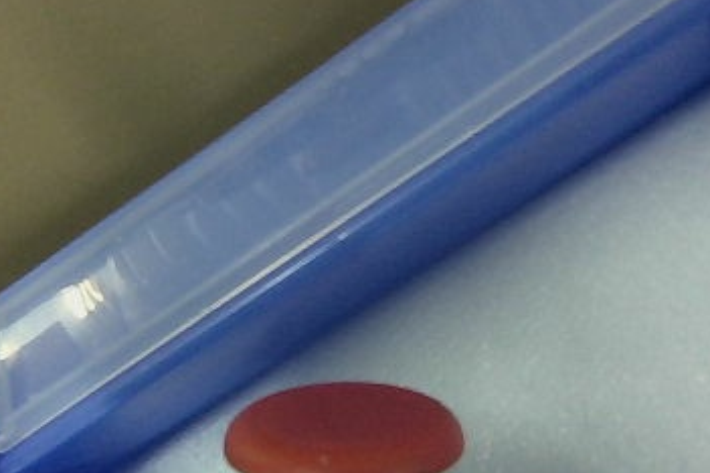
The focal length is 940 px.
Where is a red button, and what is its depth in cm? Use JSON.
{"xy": [328, 449], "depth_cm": 14.3}
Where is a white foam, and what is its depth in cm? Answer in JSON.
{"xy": [668, 354], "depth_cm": 21.1}
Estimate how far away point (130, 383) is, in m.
0.181
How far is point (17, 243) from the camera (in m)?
0.243
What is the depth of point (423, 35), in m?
0.178
